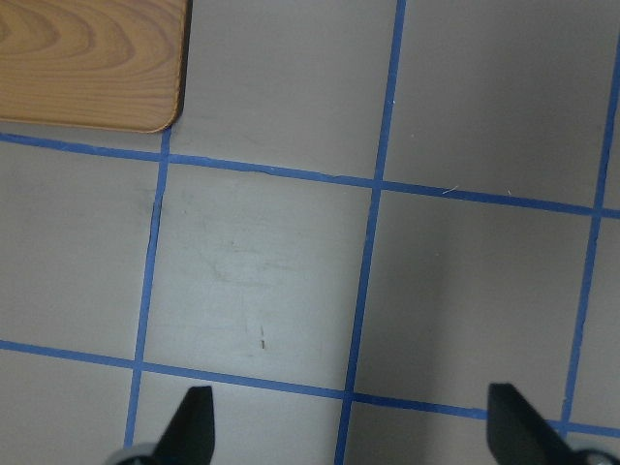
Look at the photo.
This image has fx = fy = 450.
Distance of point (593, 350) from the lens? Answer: 49 cm.
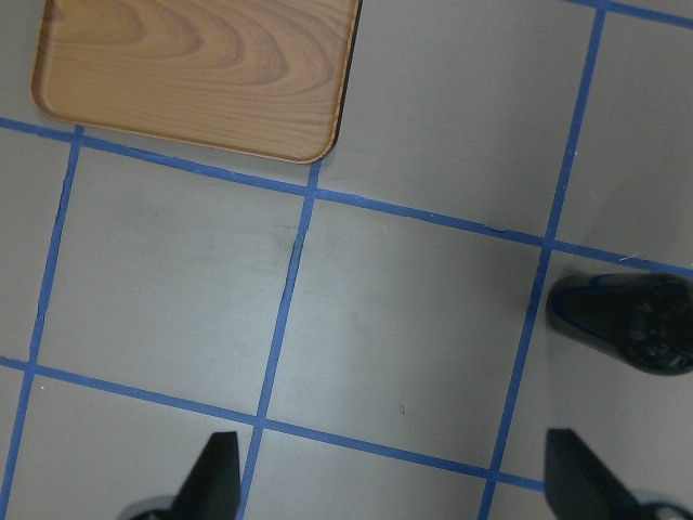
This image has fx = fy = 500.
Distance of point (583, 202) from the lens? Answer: 50 cm.
